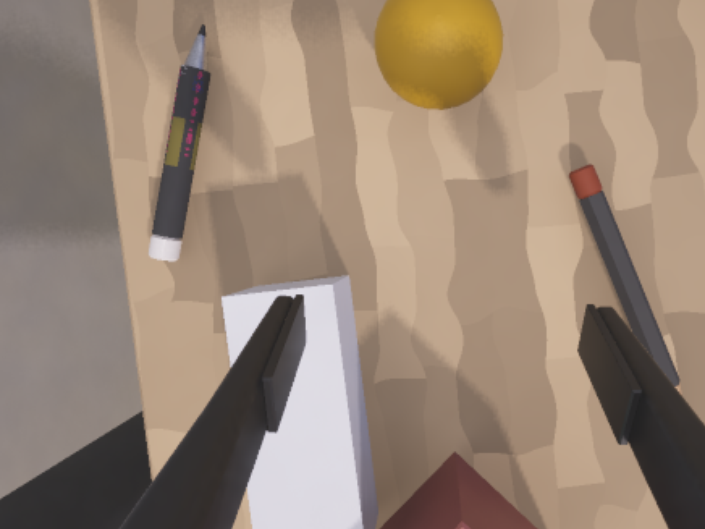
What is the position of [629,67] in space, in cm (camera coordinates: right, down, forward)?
(10.2, -7.3, 18.9)

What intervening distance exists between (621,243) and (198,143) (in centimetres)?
16.0

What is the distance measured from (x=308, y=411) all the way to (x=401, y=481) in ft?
0.195

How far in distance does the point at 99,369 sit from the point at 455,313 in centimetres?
64.9

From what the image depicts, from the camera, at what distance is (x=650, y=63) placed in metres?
0.188

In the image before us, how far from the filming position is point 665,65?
0.613 ft

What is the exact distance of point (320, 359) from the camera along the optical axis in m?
0.176

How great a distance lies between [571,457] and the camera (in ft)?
0.658

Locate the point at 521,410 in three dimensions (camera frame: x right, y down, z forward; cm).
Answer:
(6.5, 5.6, 20.2)

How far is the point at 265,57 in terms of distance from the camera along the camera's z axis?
20.8 cm

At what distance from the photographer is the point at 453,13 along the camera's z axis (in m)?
0.157

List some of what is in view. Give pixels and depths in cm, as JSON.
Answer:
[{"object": "block", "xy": [314, 439], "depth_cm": 17.8}, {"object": "pencil", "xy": [621, 267], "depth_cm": 18.5}, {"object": "ball", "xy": [439, 41], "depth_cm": 15.8}, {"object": "pen", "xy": [181, 152], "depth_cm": 20.5}]

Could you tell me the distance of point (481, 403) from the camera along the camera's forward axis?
20.4cm

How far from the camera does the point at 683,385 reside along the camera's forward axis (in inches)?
7.59
